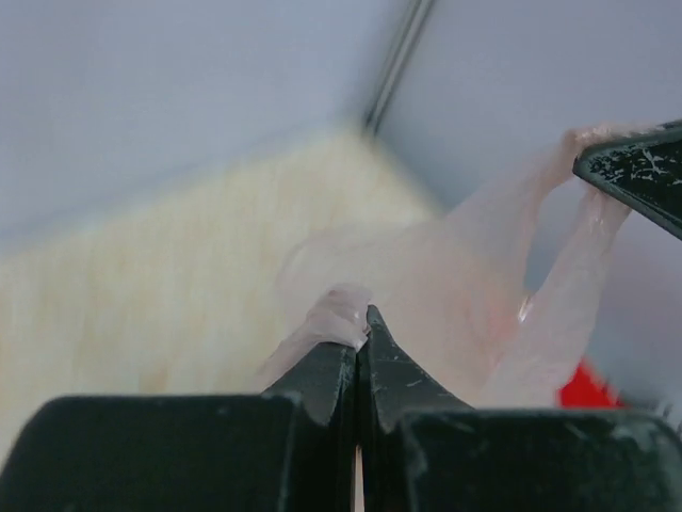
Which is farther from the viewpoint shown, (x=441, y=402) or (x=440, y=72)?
(x=440, y=72)

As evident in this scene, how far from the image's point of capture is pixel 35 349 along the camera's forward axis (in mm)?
523

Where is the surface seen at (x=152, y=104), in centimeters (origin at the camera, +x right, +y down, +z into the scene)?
(-23.6, -19.1, 58.5)

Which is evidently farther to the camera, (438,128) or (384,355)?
(438,128)

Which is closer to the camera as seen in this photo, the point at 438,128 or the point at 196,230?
the point at 196,230

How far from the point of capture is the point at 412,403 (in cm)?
7.7

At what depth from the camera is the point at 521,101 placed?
27.76 inches

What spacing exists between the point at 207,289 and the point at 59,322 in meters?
0.17

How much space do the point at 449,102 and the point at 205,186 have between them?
0.44 metres

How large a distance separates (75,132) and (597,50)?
2.179ft

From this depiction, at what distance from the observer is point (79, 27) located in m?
0.46

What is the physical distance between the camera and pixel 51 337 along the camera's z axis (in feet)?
1.75

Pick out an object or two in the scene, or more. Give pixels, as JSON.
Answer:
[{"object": "trash bag", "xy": [433, 288]}]

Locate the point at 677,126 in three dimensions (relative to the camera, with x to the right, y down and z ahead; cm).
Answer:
(12.3, -4.7, 16.1)

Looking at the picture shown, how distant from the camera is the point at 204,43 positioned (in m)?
0.56

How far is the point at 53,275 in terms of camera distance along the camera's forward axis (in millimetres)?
571

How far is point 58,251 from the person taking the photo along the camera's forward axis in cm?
58.9

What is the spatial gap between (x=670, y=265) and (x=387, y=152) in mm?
491
